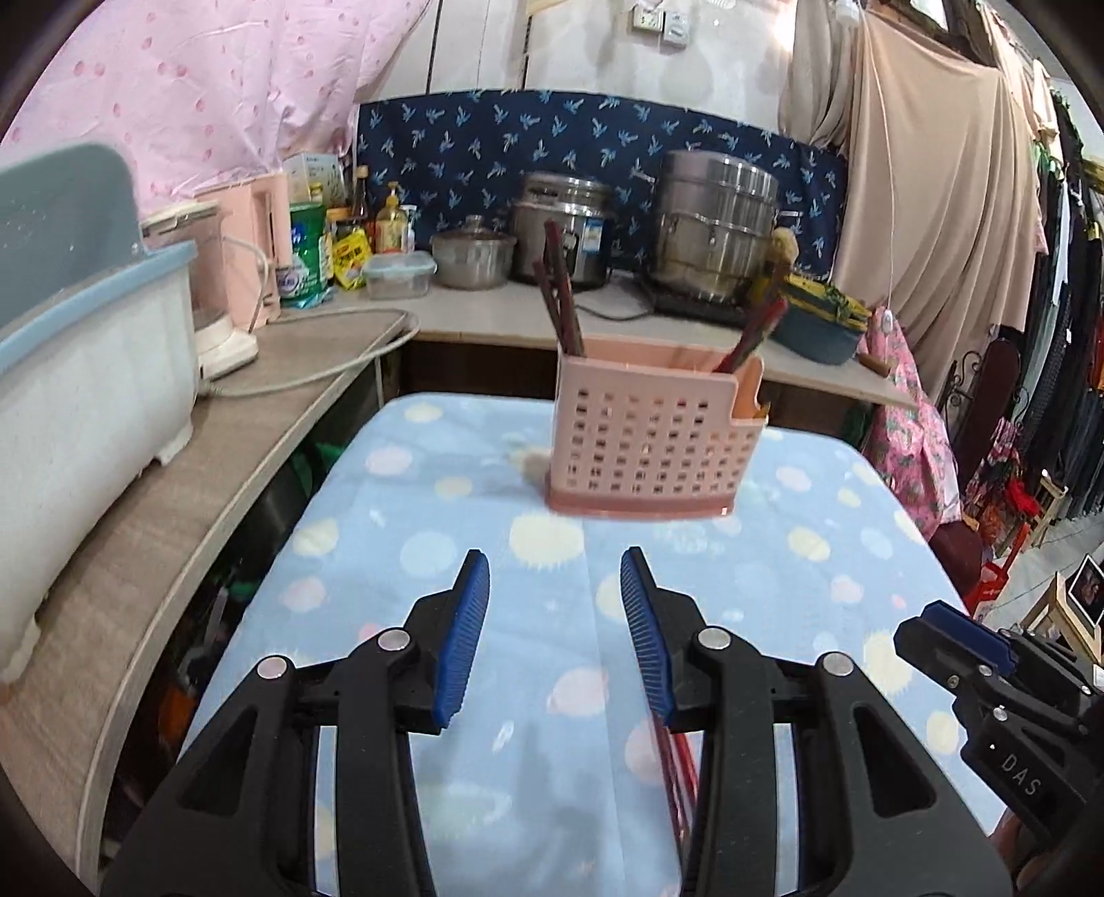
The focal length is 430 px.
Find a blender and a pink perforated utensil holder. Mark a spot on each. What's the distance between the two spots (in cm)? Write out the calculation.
Blender: pixel (208, 297), depth ≈ 43.4 cm
Pink perforated utensil holder: pixel (649, 442), depth ≈ 33.5 cm
Difference in the image plane ≈ 61.6 cm
Depth difference = 43.4 − 33.5 = 9.9 cm
Total distance = √(difference in the image plane² + depth difference²) = √(61.6² + 9.9²) = 62.4 cm
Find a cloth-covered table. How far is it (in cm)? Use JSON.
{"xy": [428, 553], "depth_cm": 32.0}
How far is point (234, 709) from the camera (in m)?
0.049
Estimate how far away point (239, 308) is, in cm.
46.8
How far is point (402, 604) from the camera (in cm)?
27.7
